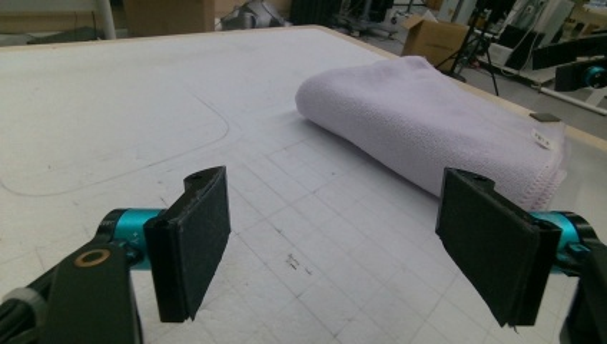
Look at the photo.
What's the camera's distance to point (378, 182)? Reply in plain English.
The camera is 22.8 centimetres from point (378, 182).
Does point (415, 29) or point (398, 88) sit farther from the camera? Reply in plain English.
The farther one is point (415, 29).
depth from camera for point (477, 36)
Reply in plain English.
About 256.1 centimetres from the camera.
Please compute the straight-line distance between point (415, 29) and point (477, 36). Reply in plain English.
My estimate is 51.0 centimetres.
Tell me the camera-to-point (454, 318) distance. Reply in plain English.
Approximately 15.1 centimetres.
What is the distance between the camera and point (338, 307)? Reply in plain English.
It's roughly 14.6 centimetres from the lens.
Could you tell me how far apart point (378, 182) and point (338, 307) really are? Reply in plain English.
Estimated: 10.6 centimetres.
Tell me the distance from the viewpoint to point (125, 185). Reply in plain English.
I'd say 18.3 centimetres.
